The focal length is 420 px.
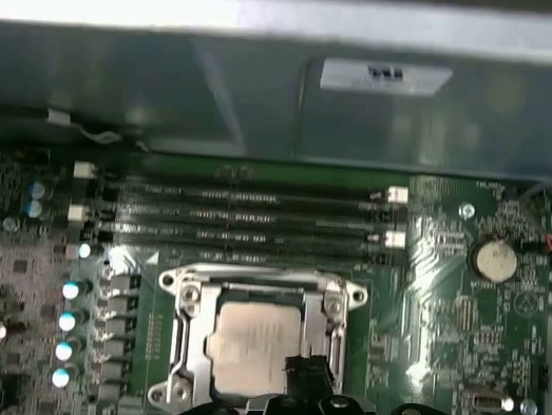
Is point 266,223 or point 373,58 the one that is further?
point 266,223

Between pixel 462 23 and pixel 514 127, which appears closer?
pixel 462 23

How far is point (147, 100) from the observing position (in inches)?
5.57

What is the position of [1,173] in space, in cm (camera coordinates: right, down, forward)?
(-13.9, -1.7, 21.2)

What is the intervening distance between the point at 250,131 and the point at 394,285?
0.106m

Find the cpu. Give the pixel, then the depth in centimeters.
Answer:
[252, 345], 19.7 centimeters

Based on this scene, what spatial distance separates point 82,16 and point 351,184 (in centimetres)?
16.2

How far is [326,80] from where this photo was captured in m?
0.108

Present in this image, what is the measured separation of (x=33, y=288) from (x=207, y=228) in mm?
92

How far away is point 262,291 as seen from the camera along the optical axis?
202mm

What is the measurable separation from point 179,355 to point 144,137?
0.105 metres

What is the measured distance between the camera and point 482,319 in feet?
0.676

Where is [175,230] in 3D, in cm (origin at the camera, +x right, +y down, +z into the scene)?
(-5.0, 1.2, 20.8)

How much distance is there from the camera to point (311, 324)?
0.651 feet

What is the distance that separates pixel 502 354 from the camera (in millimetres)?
205

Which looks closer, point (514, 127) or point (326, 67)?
point (326, 67)

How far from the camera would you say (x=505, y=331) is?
20.6 cm

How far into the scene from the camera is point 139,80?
122 millimetres
